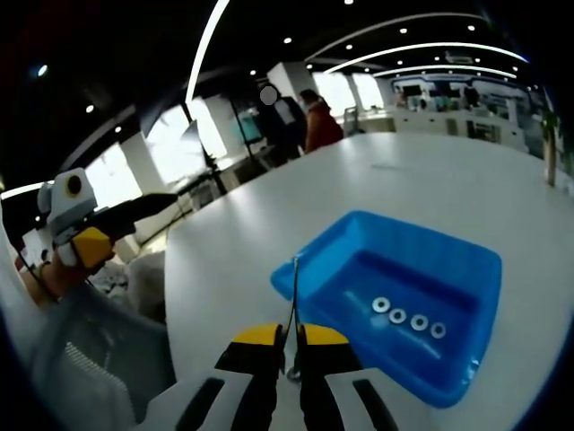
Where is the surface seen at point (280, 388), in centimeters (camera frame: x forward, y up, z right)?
(11.8, -13.1, -0.8)

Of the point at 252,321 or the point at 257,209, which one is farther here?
the point at 257,209

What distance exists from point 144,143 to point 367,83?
20.263 ft

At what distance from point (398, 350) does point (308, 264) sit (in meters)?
0.115

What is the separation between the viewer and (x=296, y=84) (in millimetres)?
2920

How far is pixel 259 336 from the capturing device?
0.081 meters

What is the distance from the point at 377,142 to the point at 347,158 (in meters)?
0.252

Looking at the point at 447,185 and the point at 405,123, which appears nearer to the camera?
the point at 447,185

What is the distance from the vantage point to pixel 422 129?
169.7 centimetres

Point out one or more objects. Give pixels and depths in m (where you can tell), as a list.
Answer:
- container (466, 270)
- tweezers (295, 291)
- washers (415, 322): 0.120 m

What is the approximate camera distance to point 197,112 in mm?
3168

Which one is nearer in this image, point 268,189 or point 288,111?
point 268,189

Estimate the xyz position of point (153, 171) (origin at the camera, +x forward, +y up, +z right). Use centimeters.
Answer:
(308.9, 120.8, -282.2)

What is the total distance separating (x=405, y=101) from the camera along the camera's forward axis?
3.390 metres

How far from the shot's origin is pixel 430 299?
0.433 ft

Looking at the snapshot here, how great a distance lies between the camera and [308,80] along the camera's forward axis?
9.833 ft

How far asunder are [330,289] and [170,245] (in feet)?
1.591

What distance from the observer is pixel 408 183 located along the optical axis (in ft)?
1.080
